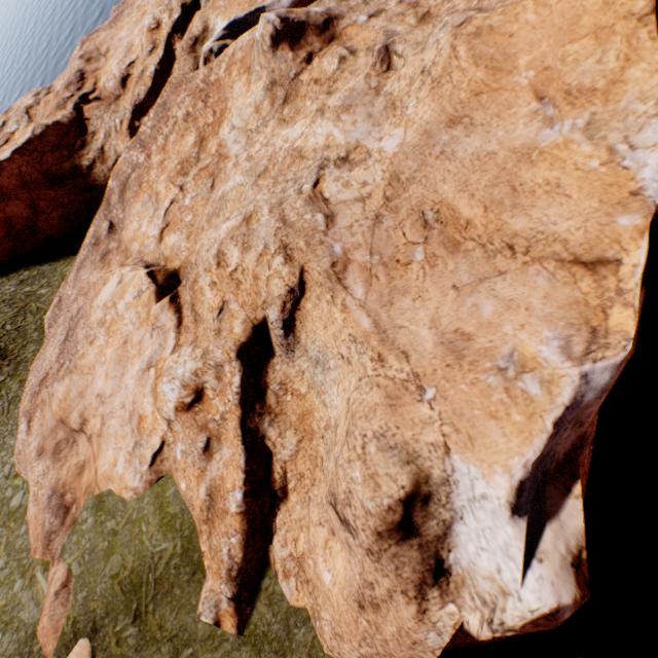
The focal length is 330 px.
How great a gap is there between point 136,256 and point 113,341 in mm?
7472

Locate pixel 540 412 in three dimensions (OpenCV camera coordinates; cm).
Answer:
(604, 240, 941)

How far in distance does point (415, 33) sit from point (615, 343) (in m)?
18.4

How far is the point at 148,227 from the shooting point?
25.0 metres

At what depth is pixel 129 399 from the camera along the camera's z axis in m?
18.7

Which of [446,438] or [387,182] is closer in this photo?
[446,438]

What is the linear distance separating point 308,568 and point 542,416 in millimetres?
10585

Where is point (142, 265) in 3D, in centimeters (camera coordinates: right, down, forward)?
(-1320, -447, 2327)

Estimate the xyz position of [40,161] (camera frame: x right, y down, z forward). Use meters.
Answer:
(-29.94, -17.34, 34.16)

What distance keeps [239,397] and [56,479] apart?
43.3 feet

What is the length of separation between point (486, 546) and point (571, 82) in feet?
52.9

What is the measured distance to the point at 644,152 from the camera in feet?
35.4

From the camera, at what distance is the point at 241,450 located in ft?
47.2

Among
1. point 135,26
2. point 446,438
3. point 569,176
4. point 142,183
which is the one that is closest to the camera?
point 446,438

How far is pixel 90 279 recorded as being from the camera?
24625 millimetres

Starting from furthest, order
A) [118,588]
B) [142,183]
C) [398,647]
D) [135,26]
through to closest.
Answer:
[135,26] > [142,183] > [118,588] > [398,647]

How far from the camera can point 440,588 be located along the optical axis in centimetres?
995

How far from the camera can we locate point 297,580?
1366cm

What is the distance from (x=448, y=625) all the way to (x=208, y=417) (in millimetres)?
11893

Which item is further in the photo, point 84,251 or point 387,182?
point 84,251

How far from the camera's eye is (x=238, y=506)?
14.1 m

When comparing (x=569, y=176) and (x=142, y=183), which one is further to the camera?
(x=142, y=183)

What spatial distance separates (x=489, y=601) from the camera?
8.84 metres
